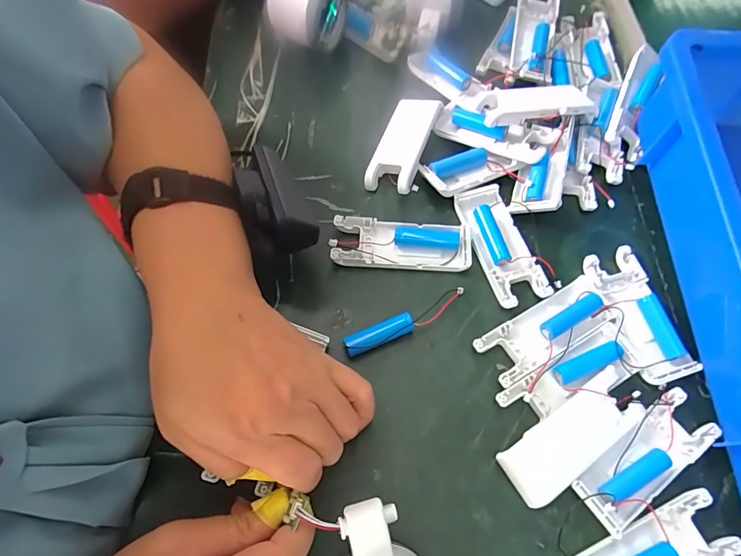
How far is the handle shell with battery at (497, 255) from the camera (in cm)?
32.1
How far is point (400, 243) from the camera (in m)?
0.308
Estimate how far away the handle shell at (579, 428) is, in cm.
26.8
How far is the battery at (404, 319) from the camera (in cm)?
29.5
